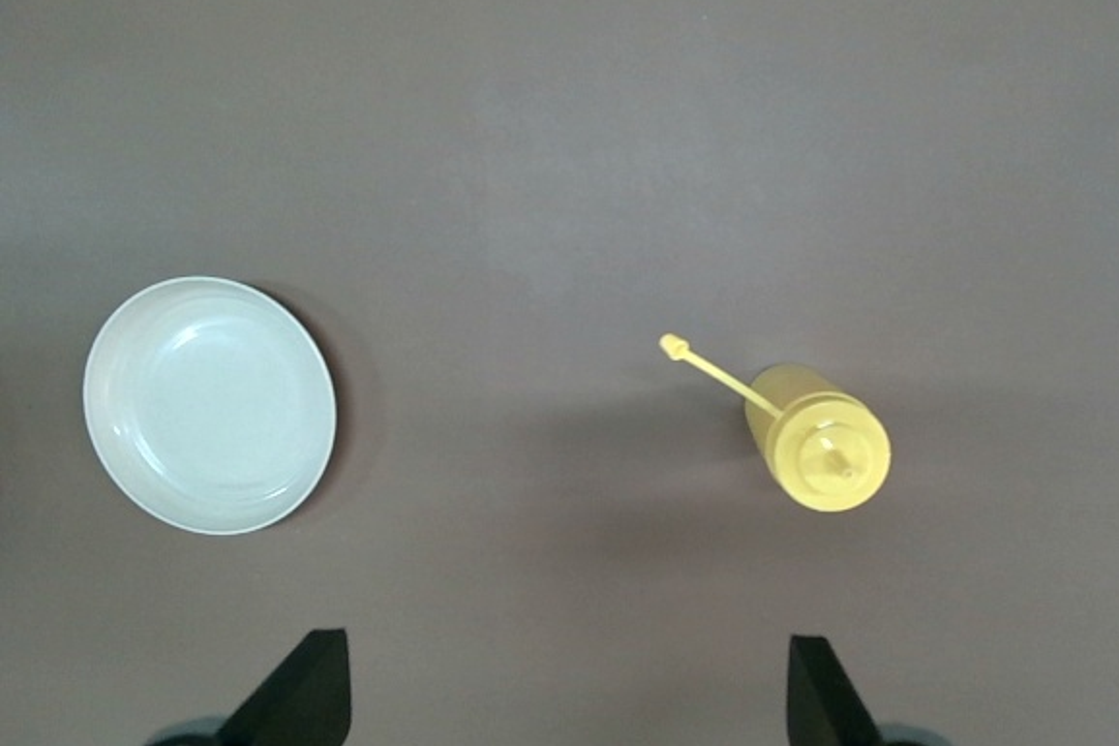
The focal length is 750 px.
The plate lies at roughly 0.583 m from the camera.
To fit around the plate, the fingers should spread 0.197 m.
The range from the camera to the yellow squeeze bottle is 0.391 m.
